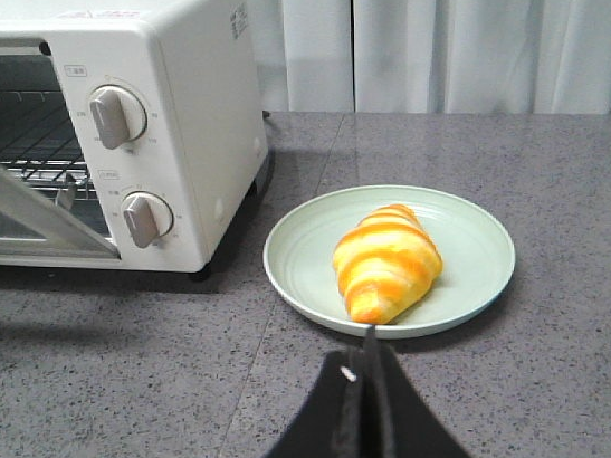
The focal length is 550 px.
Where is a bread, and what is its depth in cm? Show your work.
Pixel: (387, 264)
Opposite edges: (341, 295), (427, 236)
Span in the image = √((427 - 341)² + (295 - 236)²) = 104 px
Actual span ≈ 7.7 cm
Depth = focal length · actual span / span in the image = 550 · 7.7 / 104 = 40.7 cm
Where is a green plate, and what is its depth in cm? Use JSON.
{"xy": [477, 237], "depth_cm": 46.0}
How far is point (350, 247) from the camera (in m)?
0.403
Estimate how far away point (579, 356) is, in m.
0.368
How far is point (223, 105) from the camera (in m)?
0.439
